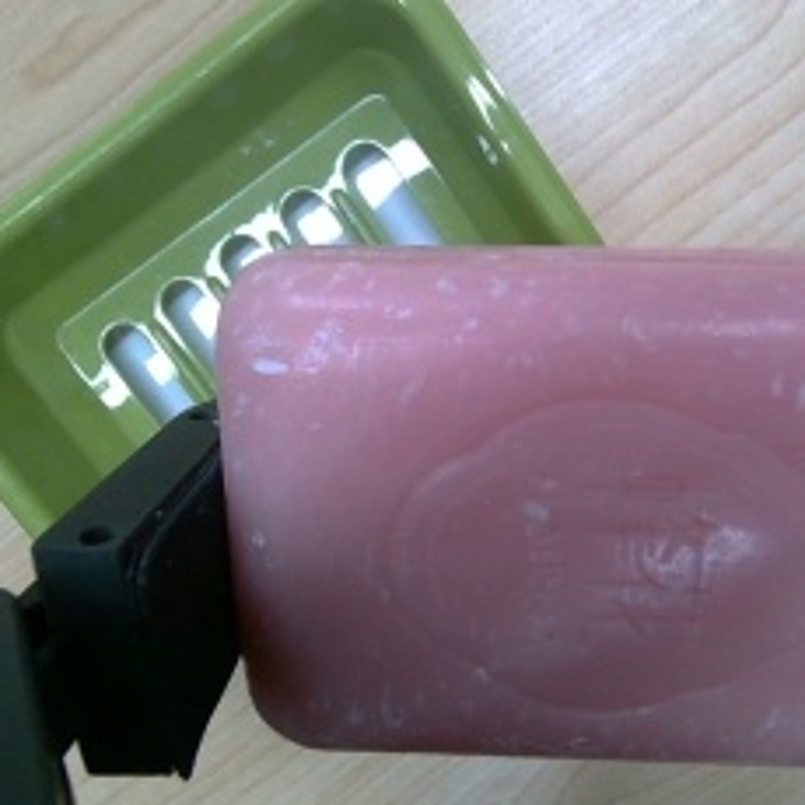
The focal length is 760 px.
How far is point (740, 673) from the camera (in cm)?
7.2
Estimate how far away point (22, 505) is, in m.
0.152
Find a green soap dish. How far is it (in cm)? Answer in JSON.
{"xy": [334, 131], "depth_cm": 16.6}
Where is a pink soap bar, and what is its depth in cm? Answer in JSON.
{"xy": [628, 477], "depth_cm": 6.4}
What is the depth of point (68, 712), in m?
0.069
